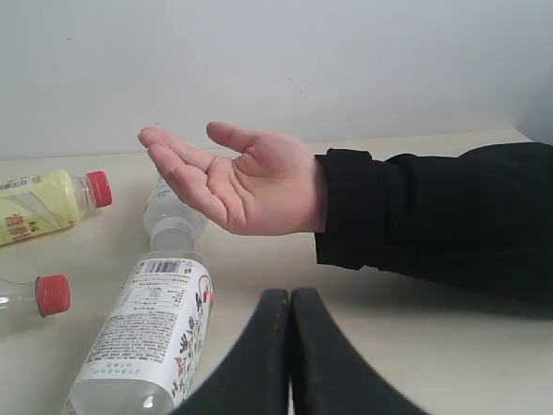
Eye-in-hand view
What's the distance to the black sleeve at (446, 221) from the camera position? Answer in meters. 0.321 m
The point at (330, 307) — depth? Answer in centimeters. 40.2 cm
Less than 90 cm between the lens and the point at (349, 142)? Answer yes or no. Yes
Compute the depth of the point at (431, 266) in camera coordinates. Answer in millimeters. 337 mm
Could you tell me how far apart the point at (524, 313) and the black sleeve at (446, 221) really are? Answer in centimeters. 13.9 cm
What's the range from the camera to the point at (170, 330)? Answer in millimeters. 303 mm
